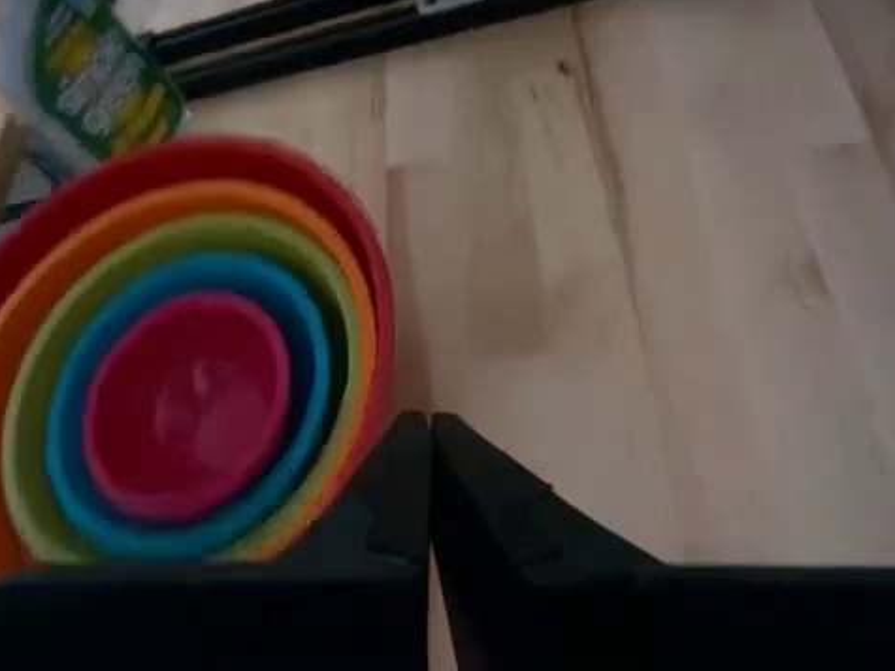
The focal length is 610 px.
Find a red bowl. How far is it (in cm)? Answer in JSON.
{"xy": [187, 404], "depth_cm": 32.6}
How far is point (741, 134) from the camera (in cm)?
34.2
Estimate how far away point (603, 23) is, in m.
0.404
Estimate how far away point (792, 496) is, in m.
0.267
